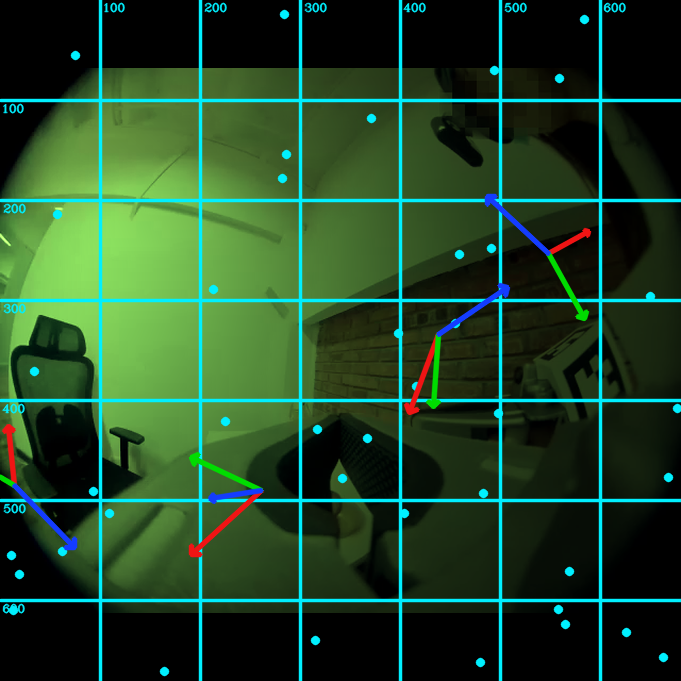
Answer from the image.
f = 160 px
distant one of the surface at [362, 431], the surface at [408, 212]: The surface at [408, 212].
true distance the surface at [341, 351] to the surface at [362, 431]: 78.1 centimeters.
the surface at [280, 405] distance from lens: 94.0 centimeters.
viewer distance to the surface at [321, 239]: 96.4 centimeters.
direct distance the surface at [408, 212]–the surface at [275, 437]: 64.9 centimeters.
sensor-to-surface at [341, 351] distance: 86.2 centimeters.
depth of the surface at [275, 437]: 7.0 centimeters.
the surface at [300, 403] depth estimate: 86.7 centimeters.
